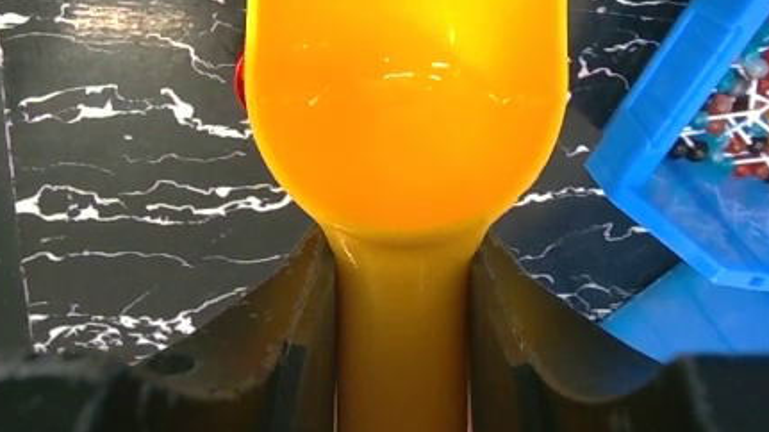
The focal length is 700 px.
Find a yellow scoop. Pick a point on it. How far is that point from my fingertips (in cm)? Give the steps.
Where the fingertips would meet: at (402, 222), depth ≈ 14.9 cm
Yellow scoop: at (405, 47), depth ≈ 11.4 cm
Forward = object depth - fingertip depth = 11.4 - 14.9 = -3.5 cm
Right of the fingertips ≈ 0.1 cm
Down from the fingertips ≈ -3.3 cm
Total distance = sqrt(forward^2 + right^2 + down^2) = sqrt((-3.5)^2 + 0.1^2 + (-3.3)^2) = 4.8 cm
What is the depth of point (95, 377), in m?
0.040
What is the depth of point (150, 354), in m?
0.440
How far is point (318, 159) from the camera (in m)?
0.117
